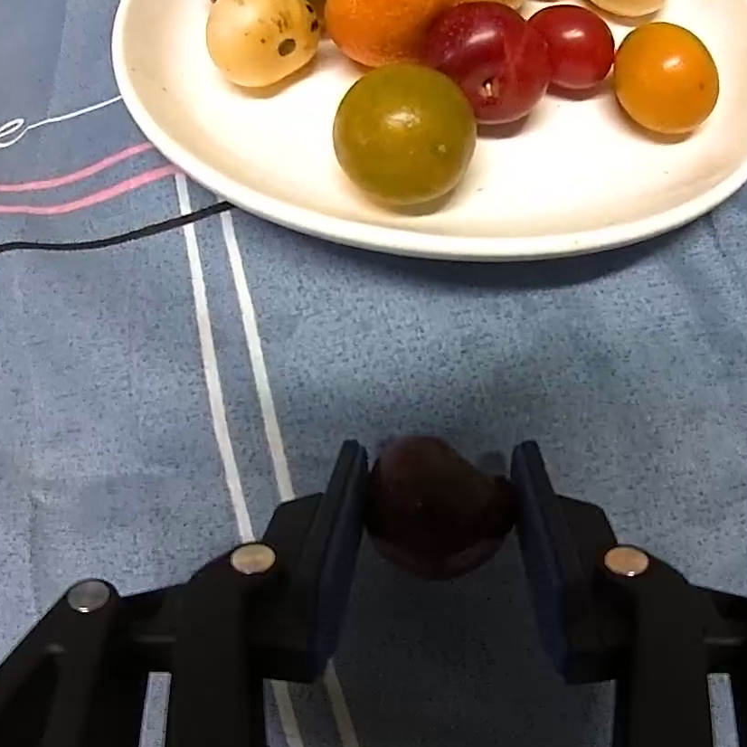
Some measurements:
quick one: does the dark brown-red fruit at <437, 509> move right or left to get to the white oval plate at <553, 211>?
Right.
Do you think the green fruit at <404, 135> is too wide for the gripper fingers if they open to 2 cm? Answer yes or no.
Yes.
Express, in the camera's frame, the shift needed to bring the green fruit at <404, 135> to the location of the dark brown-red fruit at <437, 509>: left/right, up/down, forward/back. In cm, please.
Right: 0.8 cm, down: 8.1 cm, back: 2.8 cm.
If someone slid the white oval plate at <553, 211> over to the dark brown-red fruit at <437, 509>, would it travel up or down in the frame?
Down.
